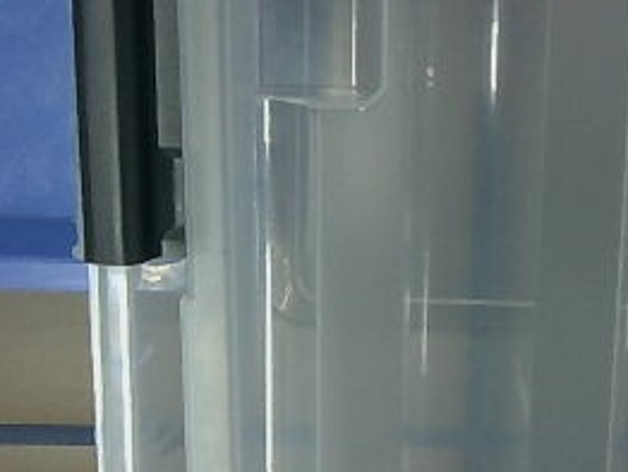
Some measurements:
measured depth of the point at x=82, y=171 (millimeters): 296
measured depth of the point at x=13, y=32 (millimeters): 465
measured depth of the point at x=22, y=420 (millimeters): 513
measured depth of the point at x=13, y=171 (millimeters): 481
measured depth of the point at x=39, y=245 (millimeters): 475
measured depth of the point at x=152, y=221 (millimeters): 296
